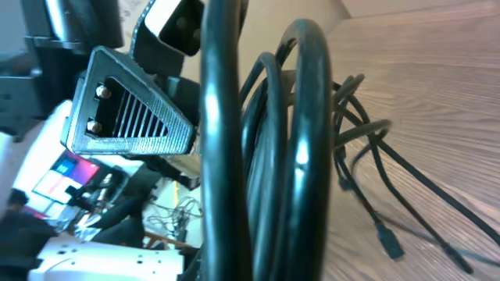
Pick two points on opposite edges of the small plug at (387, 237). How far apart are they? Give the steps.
Physical span ~ 5.2 cm
Opposite edges: (380, 225), (398, 258)
Span in the image = sqrt((398 - 380)**2 + (258 - 225)**2) = 38 px
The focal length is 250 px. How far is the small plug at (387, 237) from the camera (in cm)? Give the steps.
Depth = focal length * physical span / span in the image = 250 * 5.2 / 38 = 34.2 cm
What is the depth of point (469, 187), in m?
0.339
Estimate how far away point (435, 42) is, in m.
0.536
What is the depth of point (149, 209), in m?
3.532
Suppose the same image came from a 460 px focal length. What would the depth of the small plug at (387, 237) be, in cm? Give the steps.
Depth = focal length * physical span / span in the image = 460 * 5.2 / 38 = 62.9 cm
